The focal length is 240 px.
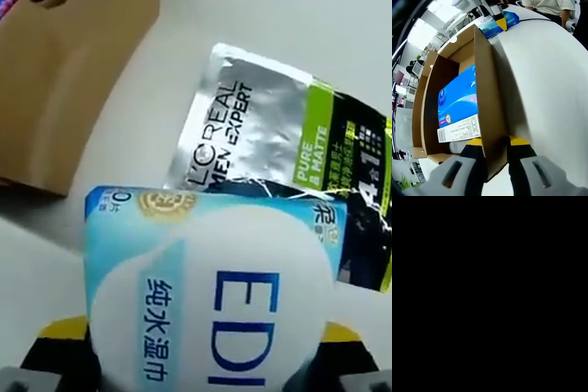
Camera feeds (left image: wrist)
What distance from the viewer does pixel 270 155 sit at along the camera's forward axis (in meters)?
0.125

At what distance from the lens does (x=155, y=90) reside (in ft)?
0.443

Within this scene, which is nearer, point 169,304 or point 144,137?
point 169,304

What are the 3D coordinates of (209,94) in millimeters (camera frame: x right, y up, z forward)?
(8, 60, 131)

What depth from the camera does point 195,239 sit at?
64 millimetres

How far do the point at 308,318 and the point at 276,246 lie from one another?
0.025 metres

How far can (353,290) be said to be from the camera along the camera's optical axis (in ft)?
0.381

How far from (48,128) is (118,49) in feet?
0.219

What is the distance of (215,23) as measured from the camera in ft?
0.471

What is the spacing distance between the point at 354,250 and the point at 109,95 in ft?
0.580

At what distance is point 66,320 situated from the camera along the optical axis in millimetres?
82

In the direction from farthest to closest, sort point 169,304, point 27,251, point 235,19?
1. point 235,19
2. point 27,251
3. point 169,304

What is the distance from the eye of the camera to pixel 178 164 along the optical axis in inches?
5.00

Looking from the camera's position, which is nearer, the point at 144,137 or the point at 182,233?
the point at 182,233

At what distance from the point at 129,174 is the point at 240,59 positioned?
99mm

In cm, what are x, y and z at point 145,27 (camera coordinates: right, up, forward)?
(-3.4, 12.0, 13.7)

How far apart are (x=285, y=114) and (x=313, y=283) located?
3.94 inches

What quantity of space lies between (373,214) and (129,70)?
7.08 inches

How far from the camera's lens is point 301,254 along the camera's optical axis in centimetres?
6.2

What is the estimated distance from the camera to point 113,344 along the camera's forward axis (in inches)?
2.32

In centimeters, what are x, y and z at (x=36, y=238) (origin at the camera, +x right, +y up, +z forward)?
(-10.0, -2.5, 12.4)

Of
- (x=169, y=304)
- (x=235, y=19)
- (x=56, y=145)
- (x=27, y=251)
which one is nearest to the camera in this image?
(x=169, y=304)

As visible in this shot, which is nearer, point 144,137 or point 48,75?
point 48,75
